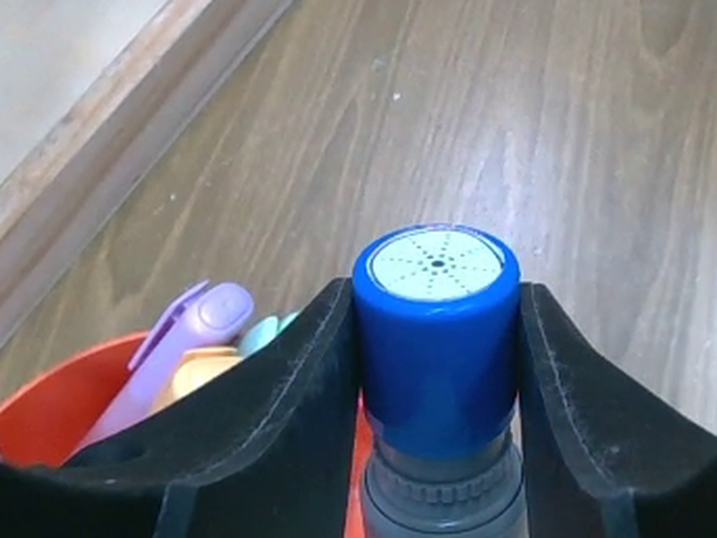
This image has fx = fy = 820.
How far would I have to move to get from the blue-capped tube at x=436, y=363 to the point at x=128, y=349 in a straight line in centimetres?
16.8 cm
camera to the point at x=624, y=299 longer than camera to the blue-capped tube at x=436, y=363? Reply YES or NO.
YES
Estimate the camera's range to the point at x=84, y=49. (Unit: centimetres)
41.9 cm
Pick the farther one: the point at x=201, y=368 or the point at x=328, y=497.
The point at x=201, y=368
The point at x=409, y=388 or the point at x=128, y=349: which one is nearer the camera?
The point at x=409, y=388
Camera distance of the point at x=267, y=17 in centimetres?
40.6 cm
